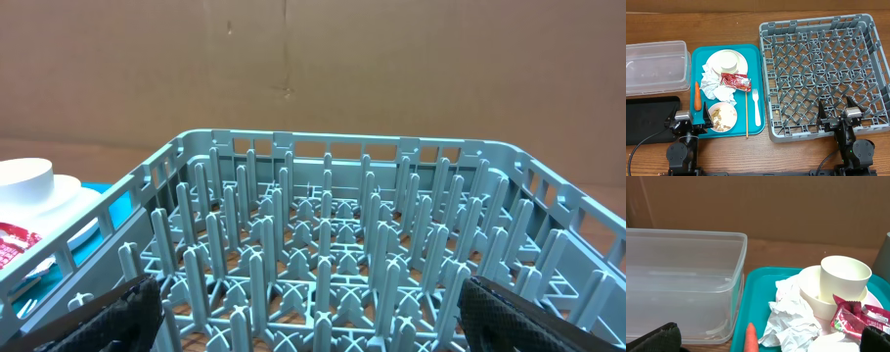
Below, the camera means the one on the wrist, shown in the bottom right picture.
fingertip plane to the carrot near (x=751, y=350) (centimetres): 10.1
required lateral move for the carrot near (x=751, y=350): left
